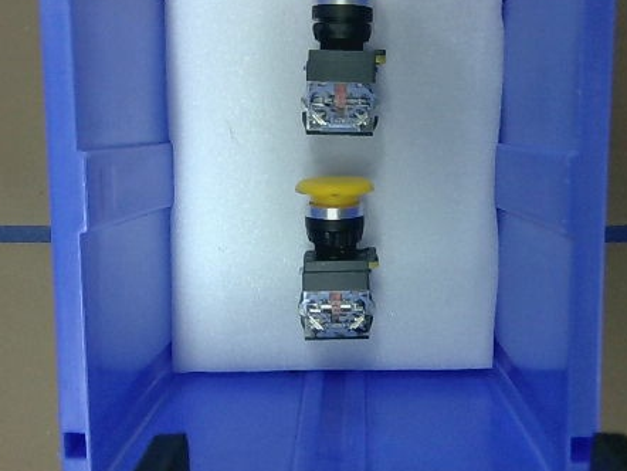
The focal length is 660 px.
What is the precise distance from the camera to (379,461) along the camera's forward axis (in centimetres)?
28.4

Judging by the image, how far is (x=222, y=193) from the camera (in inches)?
13.78

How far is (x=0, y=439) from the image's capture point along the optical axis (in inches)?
16.12

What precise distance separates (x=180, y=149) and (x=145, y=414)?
13.4 cm

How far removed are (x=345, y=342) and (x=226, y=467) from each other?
9.9cm

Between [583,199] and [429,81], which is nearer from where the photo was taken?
[583,199]

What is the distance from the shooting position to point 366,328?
332 millimetres

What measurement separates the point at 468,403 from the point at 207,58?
219 mm

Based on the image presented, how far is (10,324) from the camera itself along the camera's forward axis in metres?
0.398

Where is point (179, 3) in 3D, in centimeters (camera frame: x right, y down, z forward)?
(-6.9, -11.9, 33.5)

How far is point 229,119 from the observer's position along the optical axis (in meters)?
0.343

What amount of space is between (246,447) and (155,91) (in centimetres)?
17.6

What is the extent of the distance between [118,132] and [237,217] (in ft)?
0.275

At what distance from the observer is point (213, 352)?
0.363 m

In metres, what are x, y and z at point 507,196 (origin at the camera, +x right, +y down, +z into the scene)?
(0.095, -0.019, 0.317)

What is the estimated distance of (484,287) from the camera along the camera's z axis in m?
0.348

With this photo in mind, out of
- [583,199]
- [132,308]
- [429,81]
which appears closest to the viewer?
[583,199]

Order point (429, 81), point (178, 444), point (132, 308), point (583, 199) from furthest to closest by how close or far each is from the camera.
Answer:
point (429, 81), point (132, 308), point (583, 199), point (178, 444)

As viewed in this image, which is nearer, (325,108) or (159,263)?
(325,108)

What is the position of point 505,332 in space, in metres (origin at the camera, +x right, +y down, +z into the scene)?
(0.098, 0.049, 0.331)

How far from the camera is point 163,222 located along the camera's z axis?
0.346 m

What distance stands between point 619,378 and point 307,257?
205 millimetres

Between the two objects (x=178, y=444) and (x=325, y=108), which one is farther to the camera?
(x=325, y=108)
